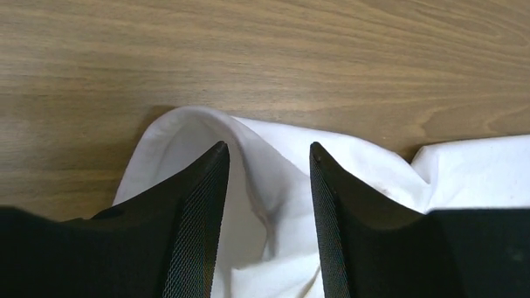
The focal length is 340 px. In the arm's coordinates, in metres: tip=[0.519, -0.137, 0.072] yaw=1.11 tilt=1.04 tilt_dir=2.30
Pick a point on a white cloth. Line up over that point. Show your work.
White cloth: pixel (268, 265)
Going straight down, the gripper lands at: (238, 147)
Offset right in the picture ≈ 0.027 m
Offset up in the picture ≈ -0.069 m
Picture right, in the arm's axes = (cos(yaw), sin(yaw)) = (cos(1.11), sin(1.11)) = (0.445, 0.896)
Picture up, in the arm's axes = (-sin(yaw), cos(yaw)) = (-0.896, 0.445)
Move = offset right · picture right + offset up · picture up = 0.027 · (0.445, 0.896) + (-0.069) · (-0.896, 0.445) = (0.074, -0.007) m
Goal = tip + move = (0.519, -0.137) + (0.074, -0.007) = (0.593, -0.144) m
Distance to move = √(0.074² + (-0.007)²) = 0.074 m
Already lined up (within 0.02 m)? 0.074 ≥ 0.02, so no
